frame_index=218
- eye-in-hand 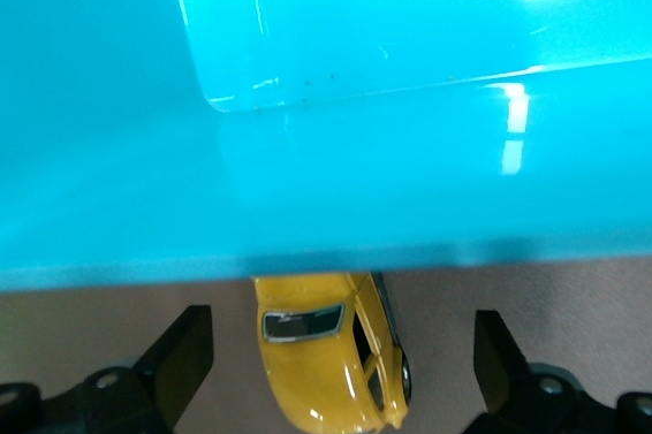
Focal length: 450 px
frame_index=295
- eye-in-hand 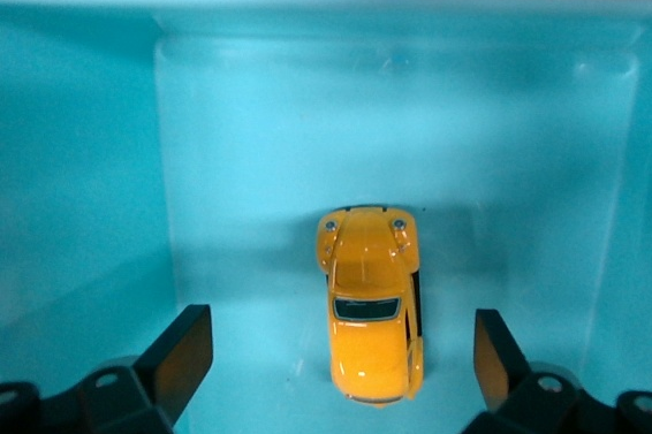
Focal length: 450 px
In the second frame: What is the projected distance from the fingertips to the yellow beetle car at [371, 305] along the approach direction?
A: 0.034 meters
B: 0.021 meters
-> A
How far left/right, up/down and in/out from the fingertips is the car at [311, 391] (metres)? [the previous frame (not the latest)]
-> left by 0.011 meters, down by 0.015 meters, back by 0.011 meters
